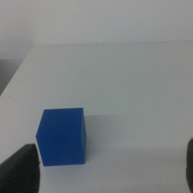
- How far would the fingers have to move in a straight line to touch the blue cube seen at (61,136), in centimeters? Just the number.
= 15.9
